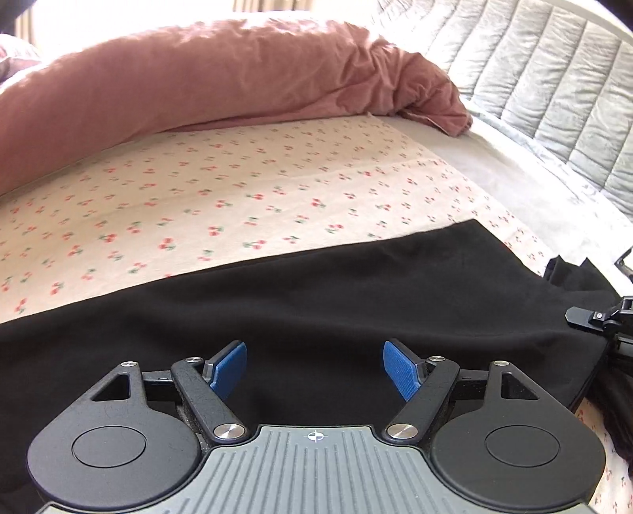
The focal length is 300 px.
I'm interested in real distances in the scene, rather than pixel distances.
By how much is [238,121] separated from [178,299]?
1.165 ft

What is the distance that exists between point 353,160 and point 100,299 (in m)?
0.347

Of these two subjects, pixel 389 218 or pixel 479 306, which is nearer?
pixel 479 306

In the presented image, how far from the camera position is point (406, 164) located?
0.405m

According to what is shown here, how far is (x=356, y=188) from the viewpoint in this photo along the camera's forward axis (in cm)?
33.2

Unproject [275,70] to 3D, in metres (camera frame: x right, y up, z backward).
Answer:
(-0.067, 0.327, -0.392)

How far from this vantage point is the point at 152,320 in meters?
0.165

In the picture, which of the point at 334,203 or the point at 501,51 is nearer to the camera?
the point at 334,203

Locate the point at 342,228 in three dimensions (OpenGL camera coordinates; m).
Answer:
(0.023, 0.042, -0.274)

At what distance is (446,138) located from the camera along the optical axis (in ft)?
1.824

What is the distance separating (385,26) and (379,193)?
127.0cm

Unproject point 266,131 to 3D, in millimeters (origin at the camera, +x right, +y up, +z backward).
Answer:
(-79, 221, -422)

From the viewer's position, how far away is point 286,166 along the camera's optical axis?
1.140ft

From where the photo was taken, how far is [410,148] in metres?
0.453

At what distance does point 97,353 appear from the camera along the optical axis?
5.60 inches

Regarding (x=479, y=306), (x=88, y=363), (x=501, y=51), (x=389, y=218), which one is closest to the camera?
(x=88, y=363)

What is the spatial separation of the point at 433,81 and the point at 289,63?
1.170 feet

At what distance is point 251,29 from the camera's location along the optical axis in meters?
0.361

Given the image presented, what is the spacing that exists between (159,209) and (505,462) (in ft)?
0.991

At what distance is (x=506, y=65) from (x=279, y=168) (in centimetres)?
93.4

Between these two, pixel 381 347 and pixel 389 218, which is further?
pixel 389 218

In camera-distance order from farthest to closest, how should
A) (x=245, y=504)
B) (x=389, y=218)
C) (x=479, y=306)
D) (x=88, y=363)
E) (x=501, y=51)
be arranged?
(x=501, y=51), (x=389, y=218), (x=479, y=306), (x=88, y=363), (x=245, y=504)

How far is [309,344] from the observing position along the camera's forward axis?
17.6 cm
